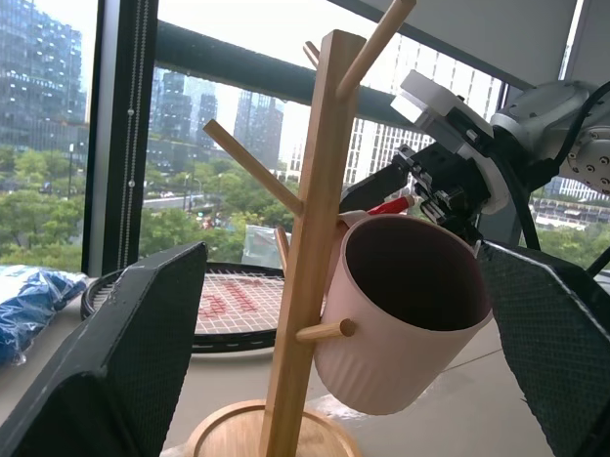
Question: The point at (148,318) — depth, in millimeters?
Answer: 67 millimeters, roughly.

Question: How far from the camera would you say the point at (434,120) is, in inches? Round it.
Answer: Approximately 9 inches.

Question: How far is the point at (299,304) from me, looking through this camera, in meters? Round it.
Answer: About 0.22 meters from the camera.

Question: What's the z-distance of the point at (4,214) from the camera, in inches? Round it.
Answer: Approximately 27 inches.

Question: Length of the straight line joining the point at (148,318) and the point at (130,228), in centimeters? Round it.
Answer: The distance is about 67 centimeters.

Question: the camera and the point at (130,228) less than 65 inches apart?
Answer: yes

